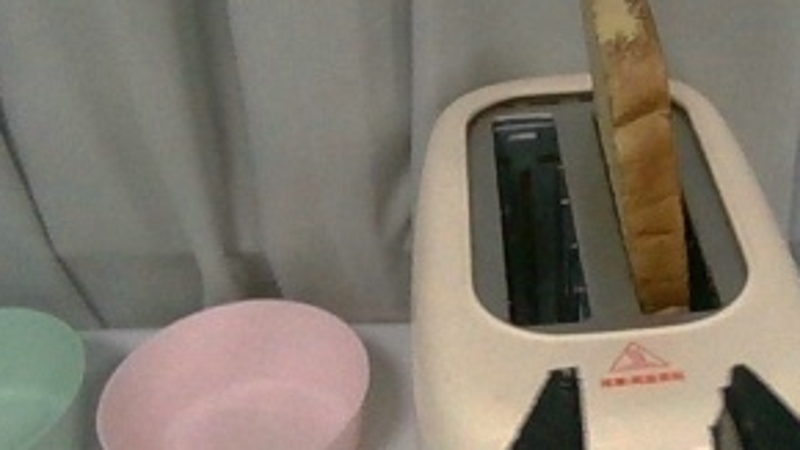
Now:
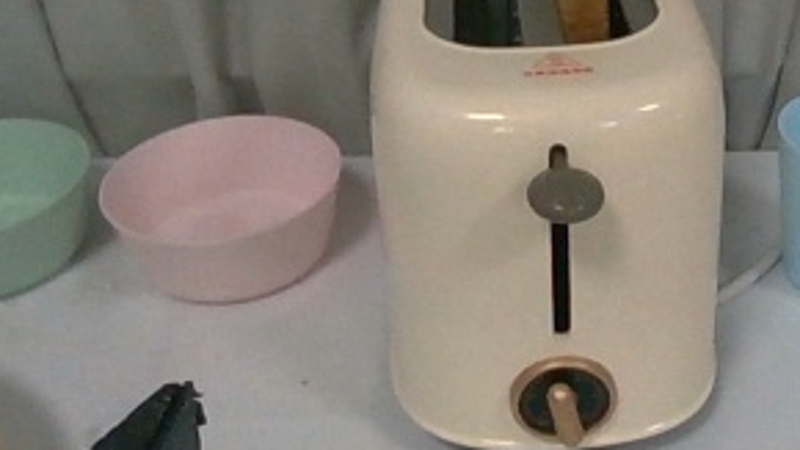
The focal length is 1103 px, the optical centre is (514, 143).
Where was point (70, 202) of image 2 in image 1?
[63, 427]
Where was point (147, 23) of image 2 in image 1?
[145, 200]
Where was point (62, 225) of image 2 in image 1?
[55, 449]
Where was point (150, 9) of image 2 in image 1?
[148, 187]
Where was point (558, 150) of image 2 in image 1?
out of view
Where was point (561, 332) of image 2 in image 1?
out of view
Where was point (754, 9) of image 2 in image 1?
out of view
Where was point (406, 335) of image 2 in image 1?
out of view
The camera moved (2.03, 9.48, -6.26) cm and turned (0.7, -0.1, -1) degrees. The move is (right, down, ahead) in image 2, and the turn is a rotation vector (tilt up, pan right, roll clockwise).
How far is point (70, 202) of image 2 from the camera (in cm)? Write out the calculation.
Same point in image 1: (63, 427)
Lens distortion: small
With the camera's turn undone = (63, 427) rotated by (-0.7, 0.1, 1) degrees = (59, 433)
Parallax in y = 433 − 202 = 231 px
Pixels from centre = 433 − 143 = 290 px
Depth = (focal length × move down − pixels from centre × move ahead) ÷ parallax = (1103 × 9.48 − 290 × (-6.26)) ÷ 231 = (10456.44 − (-1815.4)) ÷ 231 = 12271.84 ÷ 231 = 53.1 cm
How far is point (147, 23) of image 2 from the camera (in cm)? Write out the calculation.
Same point in image 1: (145, 200)
Lens distortion: small
With the camera's turn undone = (145, 200) rotated by (-0.7, 0.1, 1) degrees = (146, 207)
Parallax in y = 207 − 23 = 184 px
Pixels from centre = 207 − 143 = 64 px
Depth = (focal length × move down − pixels from centre × move ahead) ÷ parallax = (1103 × 9.48 − 64 × (-6.26)) ÷ 184 = (10456.44 − (-400.64)) ÷ 184 = 10857.08 ÷ 184 = 59.0 cm
